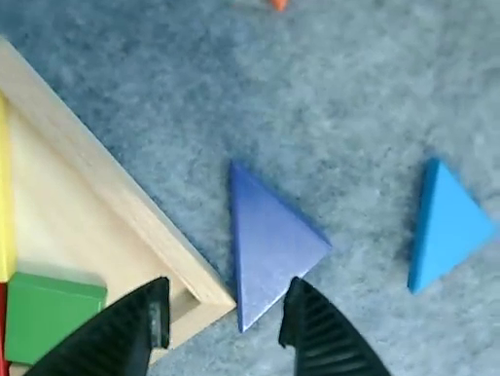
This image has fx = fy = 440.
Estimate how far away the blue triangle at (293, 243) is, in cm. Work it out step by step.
Physical size ≈ 3.3 cm
Edge pixels: (234, 247), (328, 242)
Size in the image = √((328 − 234)² + (247 − 242)²) = 94 px
Distance = focal length × physical size ÷ size in the image = 440 × 3.3 ÷ 94 = 15.4 cm
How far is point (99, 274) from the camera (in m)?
0.166
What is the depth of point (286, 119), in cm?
14.7
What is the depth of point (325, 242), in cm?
15.4
